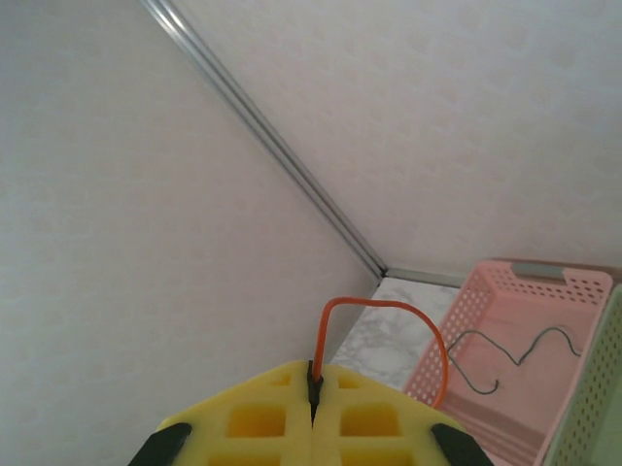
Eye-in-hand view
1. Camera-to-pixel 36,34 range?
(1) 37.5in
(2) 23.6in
2
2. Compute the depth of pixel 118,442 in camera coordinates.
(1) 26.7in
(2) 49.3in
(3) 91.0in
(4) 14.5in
1
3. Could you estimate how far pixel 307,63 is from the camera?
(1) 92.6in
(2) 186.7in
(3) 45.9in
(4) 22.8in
4
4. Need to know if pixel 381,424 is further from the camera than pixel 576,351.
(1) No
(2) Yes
1
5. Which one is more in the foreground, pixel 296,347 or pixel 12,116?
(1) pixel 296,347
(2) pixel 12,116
2
